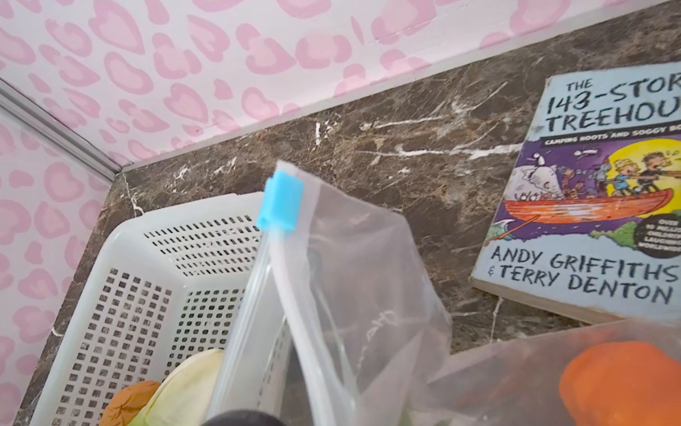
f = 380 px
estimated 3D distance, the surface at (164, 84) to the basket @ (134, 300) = 13 inches.
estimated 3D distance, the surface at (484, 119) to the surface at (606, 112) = 4 inches.
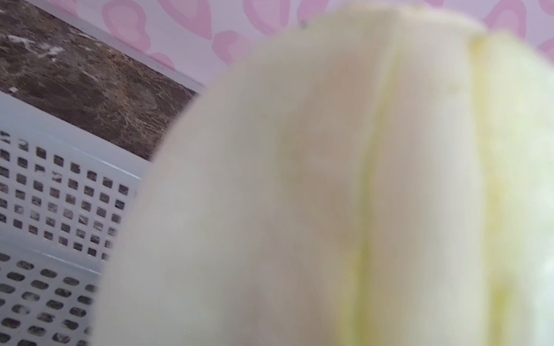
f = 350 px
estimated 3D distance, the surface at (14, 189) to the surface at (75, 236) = 2 inches.
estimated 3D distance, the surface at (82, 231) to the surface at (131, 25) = 12 inches.
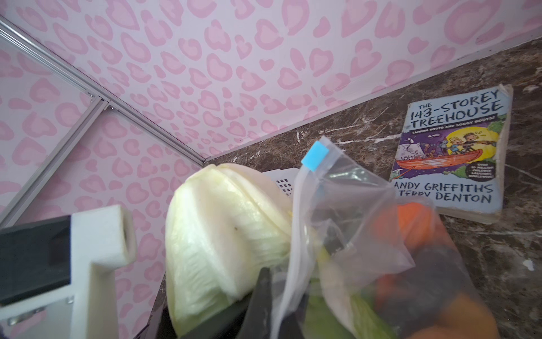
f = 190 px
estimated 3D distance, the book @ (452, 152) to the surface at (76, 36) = 34 inches.
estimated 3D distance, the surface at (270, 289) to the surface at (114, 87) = 32 inches.
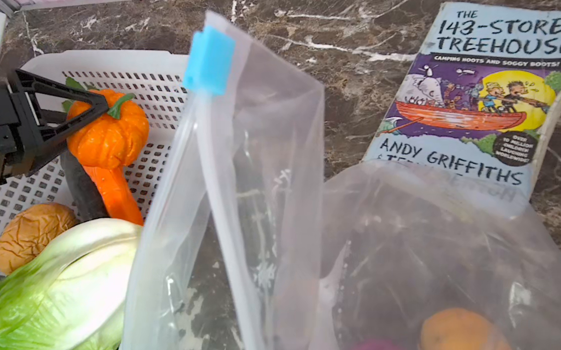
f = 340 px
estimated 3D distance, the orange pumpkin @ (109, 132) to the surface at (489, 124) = 14 inches.
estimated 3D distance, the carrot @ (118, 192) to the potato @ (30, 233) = 4 inches.
